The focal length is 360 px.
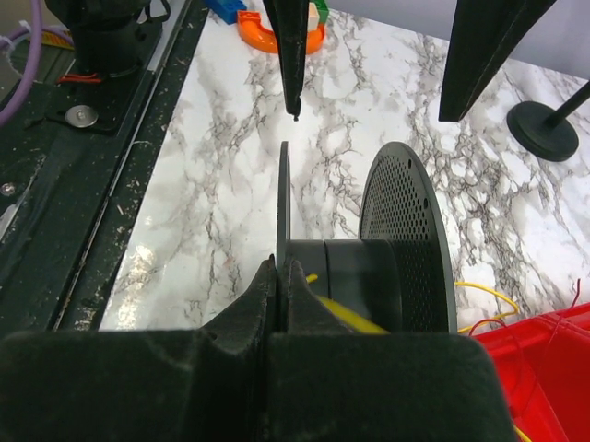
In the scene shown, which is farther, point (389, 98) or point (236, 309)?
point (389, 98)

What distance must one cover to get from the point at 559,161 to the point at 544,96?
0.494 ft

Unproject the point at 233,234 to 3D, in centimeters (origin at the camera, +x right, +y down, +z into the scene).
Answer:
(-6.2, 1.1, 35.2)

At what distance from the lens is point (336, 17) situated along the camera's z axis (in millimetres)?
579

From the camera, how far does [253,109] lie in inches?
17.27

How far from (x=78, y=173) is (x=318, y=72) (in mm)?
327

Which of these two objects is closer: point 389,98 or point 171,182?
point 171,182

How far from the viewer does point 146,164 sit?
15.22 inches

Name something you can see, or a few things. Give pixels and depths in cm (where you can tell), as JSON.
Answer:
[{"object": "thin flange", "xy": [283, 198], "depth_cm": 15.2}, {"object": "cable", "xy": [346, 315]}]

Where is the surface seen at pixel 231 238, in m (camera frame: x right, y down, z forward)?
(-0.063, 0.015, 0.349)

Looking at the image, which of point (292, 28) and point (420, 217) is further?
point (420, 217)

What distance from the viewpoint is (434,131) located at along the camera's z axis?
0.493 meters

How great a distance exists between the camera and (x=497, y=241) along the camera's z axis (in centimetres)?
42.2

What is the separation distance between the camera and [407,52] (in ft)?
1.883

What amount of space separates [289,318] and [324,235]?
28.7 centimetres

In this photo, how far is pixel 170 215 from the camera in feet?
1.137

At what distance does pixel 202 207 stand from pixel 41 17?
0.202 m

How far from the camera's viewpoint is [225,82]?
17.74 inches
